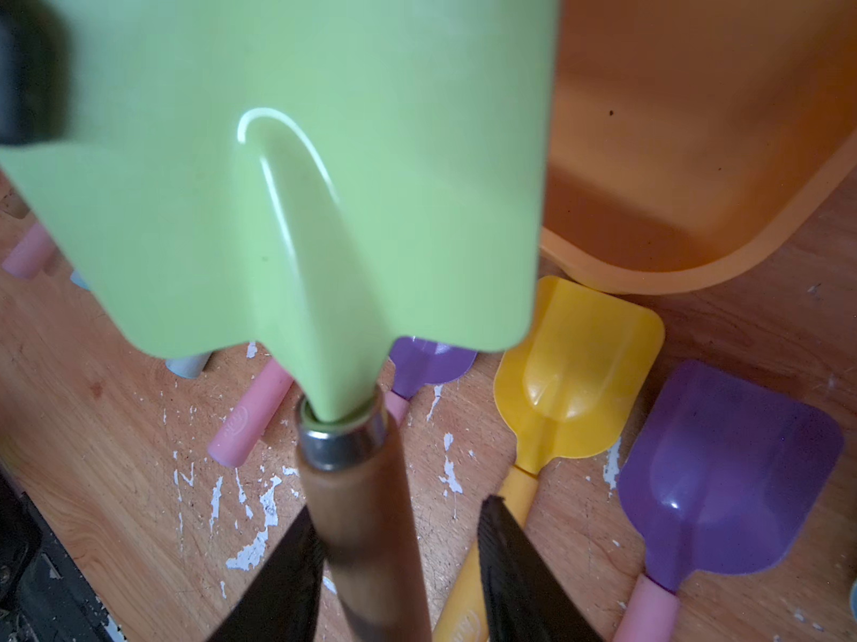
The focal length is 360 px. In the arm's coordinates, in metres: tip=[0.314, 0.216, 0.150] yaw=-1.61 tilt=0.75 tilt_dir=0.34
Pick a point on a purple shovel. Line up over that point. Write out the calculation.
Purple shovel: at (724, 467)
Where the gripper would land: (406, 518)
Offset right in the image: about 0.121 m
Offset up in the image: about 0.000 m
Image right, in the arm's axes = (cos(yaw), sin(yaw)) = (cos(-1.61), sin(-1.61)) = (-0.039, -0.999)
Image up, in the arm's axes = (-sin(yaw), cos(yaw)) = (0.999, -0.039)
Move = offset right * image right + offset up * image up = 0.121 * (-0.039, -0.999) + 0.000 * (0.999, -0.039) = (-0.005, -0.121) m
New position = tip + move = (0.314, 0.216) + (-0.005, -0.121) = (0.309, 0.095) m
Length of the move = sqrt((-0.005)^2 + (-0.121)^2) = 0.121 m
Lined up before the move (within 0.02 m)? 0.121 >= 0.02, so no
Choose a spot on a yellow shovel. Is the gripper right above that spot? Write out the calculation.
Yellow shovel: at (568, 366)
Where the gripper would land: (406, 518)
Offset right in the image: about 0.054 m
Offset up in the image: about 0.046 m
Image right, in the arm's axes = (cos(yaw), sin(yaw)) = (cos(-1.61), sin(-1.61)) = (-0.039, -0.999)
Image up, in the arm's axes = (-sin(yaw), cos(yaw)) = (0.999, -0.039)
Move = offset right * image right + offset up * image up = 0.054 * (-0.039, -0.999) + 0.046 * (0.999, -0.039) = (0.044, -0.056) m
New position = tip + move = (0.314, 0.216) + (0.044, -0.056) = (0.358, 0.160) m
Length of the move = sqrt(0.044^2 + (-0.056)^2) = 0.071 m
Lined up (within 0.02 m)? 0.071 >= 0.02, so no
